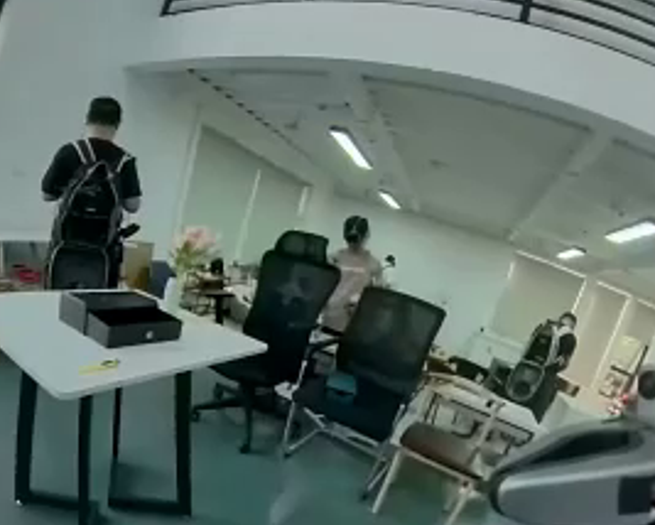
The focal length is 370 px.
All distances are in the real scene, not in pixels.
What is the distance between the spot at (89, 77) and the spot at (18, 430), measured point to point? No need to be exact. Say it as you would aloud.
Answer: Three hundred twenty-two centimetres.
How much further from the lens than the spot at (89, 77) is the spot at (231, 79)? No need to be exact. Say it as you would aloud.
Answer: One hundred two centimetres.
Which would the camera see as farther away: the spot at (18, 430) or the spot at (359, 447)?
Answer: The spot at (359, 447).
